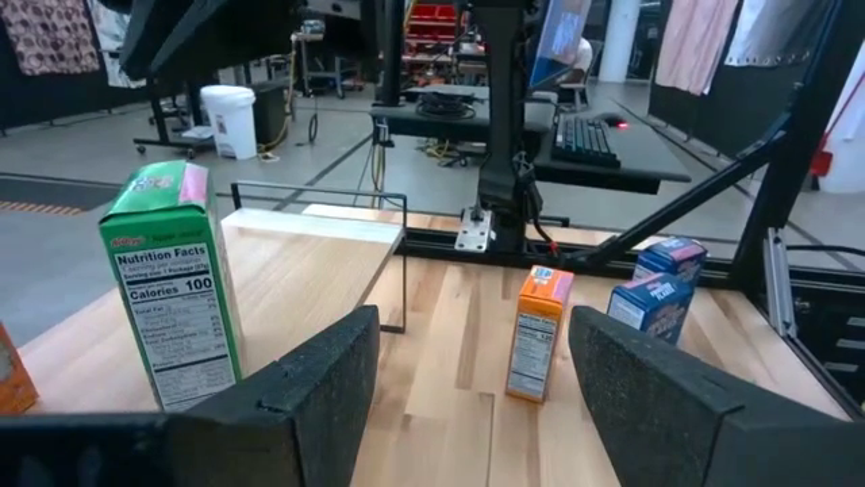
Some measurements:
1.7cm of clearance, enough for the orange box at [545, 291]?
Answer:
Nope.
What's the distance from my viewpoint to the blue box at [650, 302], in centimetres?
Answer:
About 40.6cm.
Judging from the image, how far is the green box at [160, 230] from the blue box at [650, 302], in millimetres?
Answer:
About 391mm.
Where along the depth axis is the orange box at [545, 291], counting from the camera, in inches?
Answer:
About 16.4in.
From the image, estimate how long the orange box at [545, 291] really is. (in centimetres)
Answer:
About 13.6cm.
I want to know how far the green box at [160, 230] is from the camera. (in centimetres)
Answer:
About 18.8cm.
